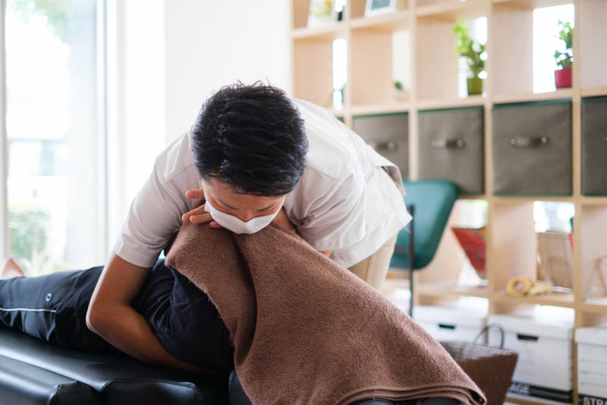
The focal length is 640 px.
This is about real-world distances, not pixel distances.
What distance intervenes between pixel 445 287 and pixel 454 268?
1.22 ft

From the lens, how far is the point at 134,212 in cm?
128

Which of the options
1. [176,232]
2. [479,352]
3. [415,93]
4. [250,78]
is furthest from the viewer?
[250,78]

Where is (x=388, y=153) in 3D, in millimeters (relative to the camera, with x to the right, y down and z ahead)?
(394, -226, 2959)

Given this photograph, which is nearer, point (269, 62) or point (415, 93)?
point (415, 93)

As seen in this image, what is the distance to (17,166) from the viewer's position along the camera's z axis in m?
3.10

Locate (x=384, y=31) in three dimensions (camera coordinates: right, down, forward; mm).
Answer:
(406, -857, 3193)

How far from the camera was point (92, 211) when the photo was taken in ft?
11.4

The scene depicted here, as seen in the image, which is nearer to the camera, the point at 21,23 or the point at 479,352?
the point at 479,352

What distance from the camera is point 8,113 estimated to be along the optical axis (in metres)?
3.07

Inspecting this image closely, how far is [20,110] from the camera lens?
10.2ft

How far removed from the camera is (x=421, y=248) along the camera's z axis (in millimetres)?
2582

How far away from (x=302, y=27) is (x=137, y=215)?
7.58 feet

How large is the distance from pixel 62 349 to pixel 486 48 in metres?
2.05

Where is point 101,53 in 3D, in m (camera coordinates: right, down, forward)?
(-1.11, -0.82, 3.50)

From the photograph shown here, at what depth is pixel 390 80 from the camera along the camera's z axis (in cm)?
331

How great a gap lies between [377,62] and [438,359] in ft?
7.97

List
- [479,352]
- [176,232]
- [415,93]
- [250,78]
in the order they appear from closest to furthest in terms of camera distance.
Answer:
[176,232] < [479,352] < [415,93] < [250,78]

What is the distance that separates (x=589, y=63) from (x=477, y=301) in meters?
1.19

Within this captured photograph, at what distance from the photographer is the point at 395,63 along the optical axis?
3873mm

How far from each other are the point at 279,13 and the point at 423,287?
73.3 inches

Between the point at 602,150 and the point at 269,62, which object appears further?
the point at 269,62

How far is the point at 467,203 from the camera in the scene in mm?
3535
